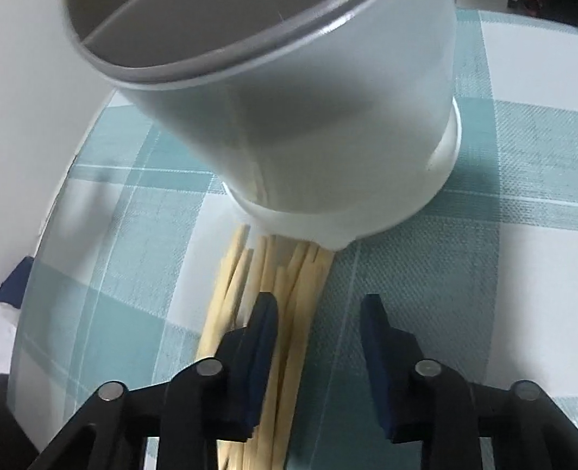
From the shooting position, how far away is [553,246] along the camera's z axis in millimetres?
103

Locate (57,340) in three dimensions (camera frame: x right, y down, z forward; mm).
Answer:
(-153, 70, 173)

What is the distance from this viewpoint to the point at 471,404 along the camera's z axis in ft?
0.20

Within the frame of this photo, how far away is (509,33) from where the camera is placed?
0.14 metres

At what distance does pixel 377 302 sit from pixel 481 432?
5.5 cm

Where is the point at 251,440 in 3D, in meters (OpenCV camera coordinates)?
(-0.017, 0.081, 0.114)

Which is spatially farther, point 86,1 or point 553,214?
point 553,214

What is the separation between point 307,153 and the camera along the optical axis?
3.10 inches

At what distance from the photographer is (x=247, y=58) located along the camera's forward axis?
48 millimetres

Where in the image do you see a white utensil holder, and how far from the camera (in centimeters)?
(289,101), 6.0 centimeters

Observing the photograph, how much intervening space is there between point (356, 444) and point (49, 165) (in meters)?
0.31

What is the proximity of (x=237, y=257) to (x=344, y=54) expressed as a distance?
11.1 cm

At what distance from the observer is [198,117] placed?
6.6 centimetres

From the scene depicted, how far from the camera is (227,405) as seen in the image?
7.4 centimetres

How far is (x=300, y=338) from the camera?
0.402 feet

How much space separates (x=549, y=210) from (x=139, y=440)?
0.16 m

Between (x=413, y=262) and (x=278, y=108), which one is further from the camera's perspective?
(x=413, y=262)

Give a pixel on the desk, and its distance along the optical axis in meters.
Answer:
(555, 220), 0.105 meters

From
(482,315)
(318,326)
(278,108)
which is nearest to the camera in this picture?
(278,108)
